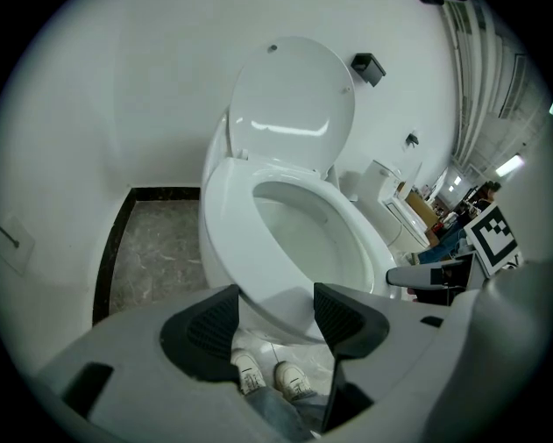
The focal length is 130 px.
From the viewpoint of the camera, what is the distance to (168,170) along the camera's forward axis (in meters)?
0.55

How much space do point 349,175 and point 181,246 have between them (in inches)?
53.08

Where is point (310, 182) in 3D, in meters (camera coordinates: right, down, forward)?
(0.097, -0.109, 0.360)

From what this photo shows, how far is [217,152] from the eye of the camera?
28.0 cm

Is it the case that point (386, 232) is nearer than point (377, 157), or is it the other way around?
point (386, 232)

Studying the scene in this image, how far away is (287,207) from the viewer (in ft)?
1.40

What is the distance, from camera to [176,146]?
0.48 metres

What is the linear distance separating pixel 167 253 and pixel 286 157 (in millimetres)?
605

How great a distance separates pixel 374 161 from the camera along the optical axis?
0.80 metres

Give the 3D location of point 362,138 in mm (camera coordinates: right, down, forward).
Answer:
(654, -634, 802)

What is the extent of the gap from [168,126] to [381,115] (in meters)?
1.34

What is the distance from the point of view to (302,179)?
13.98 inches

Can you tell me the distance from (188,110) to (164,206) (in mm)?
505

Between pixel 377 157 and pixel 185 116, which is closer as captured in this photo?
pixel 185 116

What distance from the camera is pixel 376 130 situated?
76.8cm

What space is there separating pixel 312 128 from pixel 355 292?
0.43 meters

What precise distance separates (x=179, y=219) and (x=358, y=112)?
124.5 centimetres

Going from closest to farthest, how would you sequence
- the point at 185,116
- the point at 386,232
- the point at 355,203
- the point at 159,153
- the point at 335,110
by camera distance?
the point at 335,110
the point at 185,116
the point at 159,153
the point at 386,232
the point at 355,203

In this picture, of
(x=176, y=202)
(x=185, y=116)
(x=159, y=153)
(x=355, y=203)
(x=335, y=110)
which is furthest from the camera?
(x=355, y=203)

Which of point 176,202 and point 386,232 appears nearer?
point 176,202

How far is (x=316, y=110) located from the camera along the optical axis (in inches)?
12.29

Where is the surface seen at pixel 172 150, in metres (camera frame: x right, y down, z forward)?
(-0.497, -0.339, 0.486)

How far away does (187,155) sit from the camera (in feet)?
1.78
